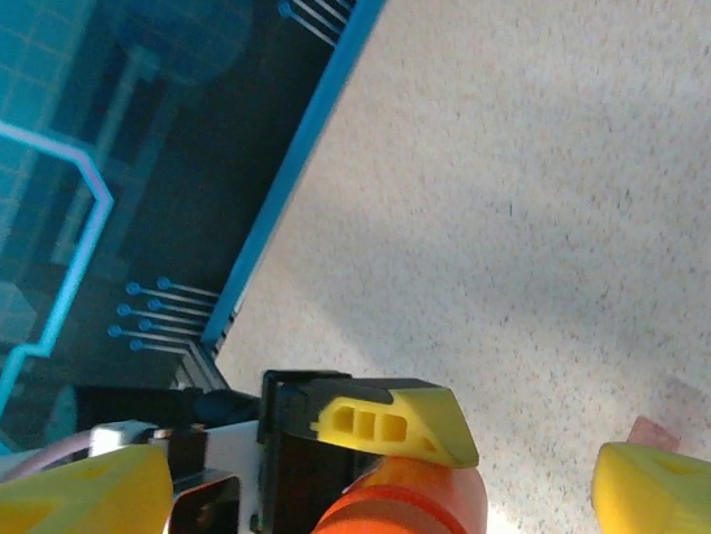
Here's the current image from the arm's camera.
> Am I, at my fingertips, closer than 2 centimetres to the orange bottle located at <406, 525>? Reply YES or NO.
NO.
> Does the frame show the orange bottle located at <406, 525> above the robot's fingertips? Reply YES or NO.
NO.
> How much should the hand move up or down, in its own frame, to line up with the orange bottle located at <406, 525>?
3.8 centimetres down.
